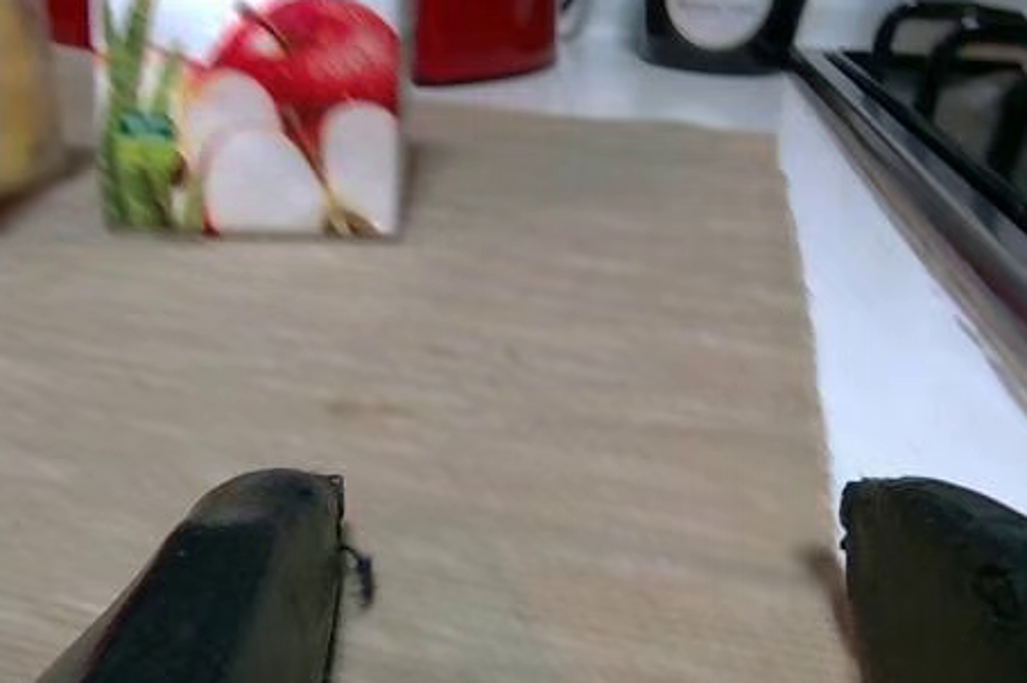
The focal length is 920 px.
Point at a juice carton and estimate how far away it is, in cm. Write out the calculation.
Position in the image: (247, 5)
Edge pixels: (98, 58), (406, 58)
Size in the image = 406 - 98 = 308 px
True size: about 6.6 cm
Depth = focal length * true size / size in the image = 920 * 6.6 / 308 = 19.7 cm
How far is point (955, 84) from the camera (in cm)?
38.3
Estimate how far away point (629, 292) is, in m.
0.19
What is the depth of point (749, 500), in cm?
12.1
